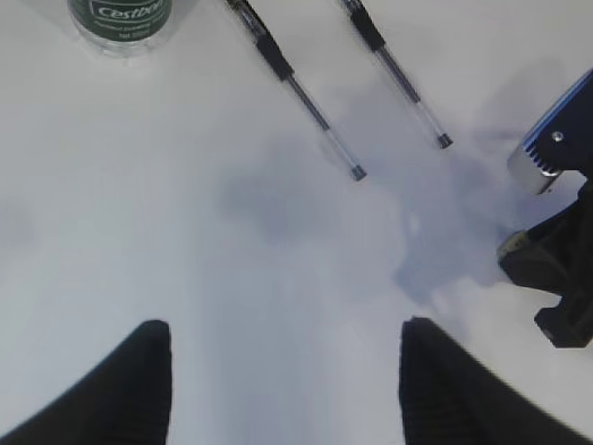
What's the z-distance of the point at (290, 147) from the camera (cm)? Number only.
36

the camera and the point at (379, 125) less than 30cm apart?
no

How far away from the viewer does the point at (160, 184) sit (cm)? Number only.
33

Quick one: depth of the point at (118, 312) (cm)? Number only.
31

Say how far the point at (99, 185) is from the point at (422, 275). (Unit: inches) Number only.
8

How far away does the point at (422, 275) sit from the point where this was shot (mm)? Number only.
367

